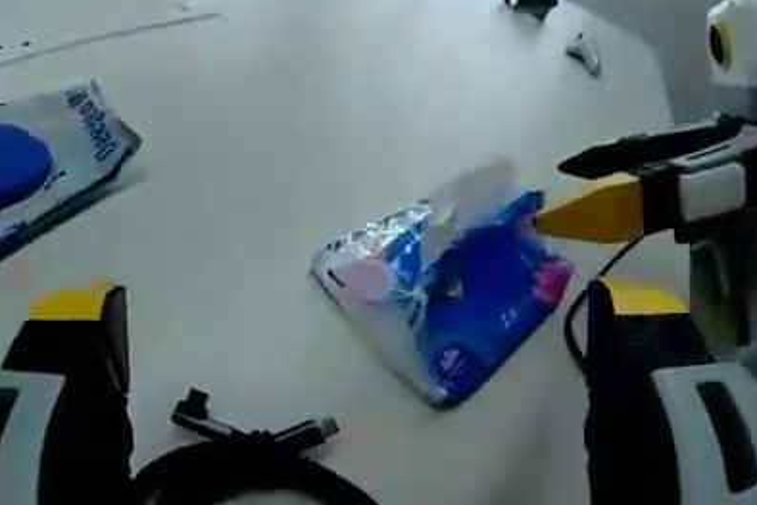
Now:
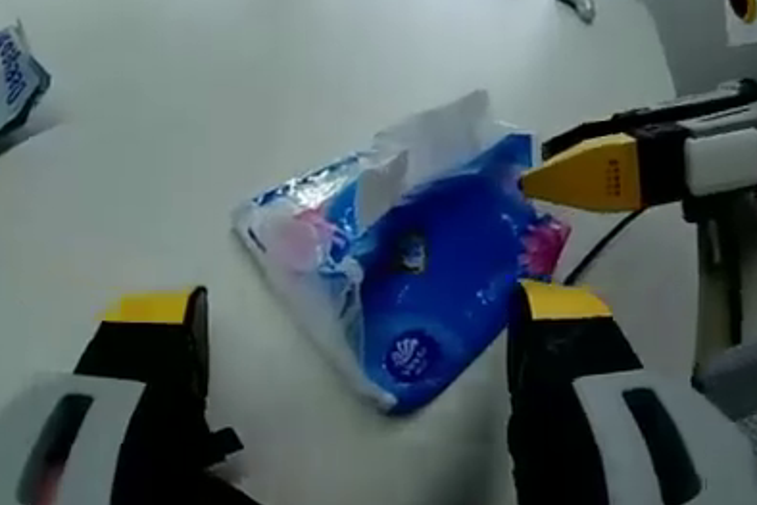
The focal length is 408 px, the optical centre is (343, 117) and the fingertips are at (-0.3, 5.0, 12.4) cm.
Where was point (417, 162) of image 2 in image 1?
[460, 216]
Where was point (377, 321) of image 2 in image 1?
[431, 337]
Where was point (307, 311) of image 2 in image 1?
[378, 331]
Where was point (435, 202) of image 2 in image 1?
[472, 246]
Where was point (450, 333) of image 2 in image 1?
[483, 345]
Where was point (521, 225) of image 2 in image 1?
[534, 263]
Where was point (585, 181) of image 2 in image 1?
[599, 216]
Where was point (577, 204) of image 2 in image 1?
[589, 237]
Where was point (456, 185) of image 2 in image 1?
[487, 233]
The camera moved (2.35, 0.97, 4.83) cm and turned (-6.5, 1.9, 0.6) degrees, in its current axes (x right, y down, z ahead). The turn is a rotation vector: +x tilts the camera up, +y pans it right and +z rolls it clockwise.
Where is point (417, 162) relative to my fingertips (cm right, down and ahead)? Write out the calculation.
Same point in image 1: (460, 216)
Lens distortion: too large to triangulate
Estimated depth ≈ 16.0 cm
Right of the camera = (x - centre x) · depth / focal length = (417 - 343) · 16.0 / 408 = 2.9 cm
Down from the camera = (y - centre y) · depth / focal length = (162 - 117) · 16.0 / 408 = 1.8 cm
Offset = (right, down, depth) - fingertips = (2.9, 1.8, 16.0) - (-0.3, 5.0, 12.4) = (3.2, -3.2, 3.6) cm
Between the fingers? no
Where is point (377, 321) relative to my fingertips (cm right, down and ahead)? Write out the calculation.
Same point in image 1: (431, 337)
Lens distortion: too large to triangulate
Estimated depth ≈ 13.2 cm
Right of the camera ≈ 1.2 cm
Down from the camera ≈ 7.3 cm
Offset = (right, down, depth) - fingertips = (1.2, 7.3, 13.2) - (-0.3, 5.0, 12.4) = (1.5, 2.3, 0.8) cm
Between the fingers? no
